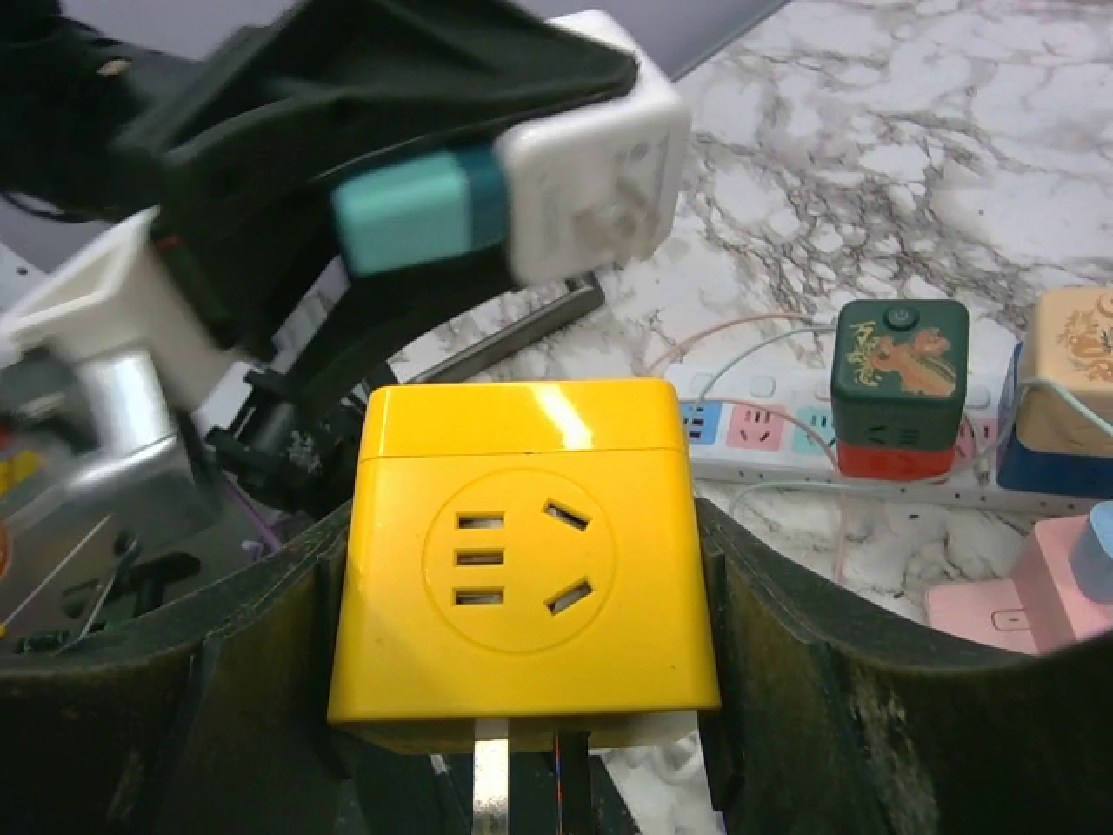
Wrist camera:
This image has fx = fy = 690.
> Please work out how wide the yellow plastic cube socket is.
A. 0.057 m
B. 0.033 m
A
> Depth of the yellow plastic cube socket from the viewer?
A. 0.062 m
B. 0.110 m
B
